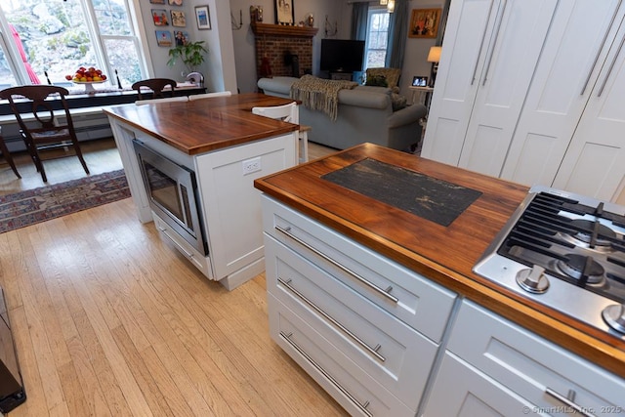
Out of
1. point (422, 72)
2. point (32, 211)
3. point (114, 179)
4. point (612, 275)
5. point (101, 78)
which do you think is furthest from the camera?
point (422, 72)

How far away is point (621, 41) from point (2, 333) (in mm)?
3336

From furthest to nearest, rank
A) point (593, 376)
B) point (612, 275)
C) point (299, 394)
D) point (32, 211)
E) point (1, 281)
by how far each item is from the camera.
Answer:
1. point (32, 211)
2. point (1, 281)
3. point (299, 394)
4. point (612, 275)
5. point (593, 376)

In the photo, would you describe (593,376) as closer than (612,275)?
Yes

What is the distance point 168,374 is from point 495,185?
1574 mm

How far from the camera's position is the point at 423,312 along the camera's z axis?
700 mm

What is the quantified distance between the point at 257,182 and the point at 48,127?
135 inches

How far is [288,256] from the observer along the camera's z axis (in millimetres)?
1037

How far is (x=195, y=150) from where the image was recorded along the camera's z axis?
1.28 meters

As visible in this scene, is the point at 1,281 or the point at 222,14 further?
the point at 222,14

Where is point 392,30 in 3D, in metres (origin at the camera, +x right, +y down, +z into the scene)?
(1.84, -4.12, 6.72)

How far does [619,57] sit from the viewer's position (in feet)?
5.25

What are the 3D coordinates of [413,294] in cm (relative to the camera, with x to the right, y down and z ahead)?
(25, 21, 70)

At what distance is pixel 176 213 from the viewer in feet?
5.67

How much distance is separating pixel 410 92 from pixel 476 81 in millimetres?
5477

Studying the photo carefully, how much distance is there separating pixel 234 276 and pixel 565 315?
1590mm

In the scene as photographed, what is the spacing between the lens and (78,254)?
204 cm

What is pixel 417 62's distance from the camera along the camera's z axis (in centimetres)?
677

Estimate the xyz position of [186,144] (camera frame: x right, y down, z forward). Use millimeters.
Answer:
(-568, -290, 1305)

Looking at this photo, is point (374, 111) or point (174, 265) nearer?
point (174, 265)

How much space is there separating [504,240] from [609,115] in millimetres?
1737

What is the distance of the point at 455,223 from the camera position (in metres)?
0.79

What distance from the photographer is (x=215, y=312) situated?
164 centimetres
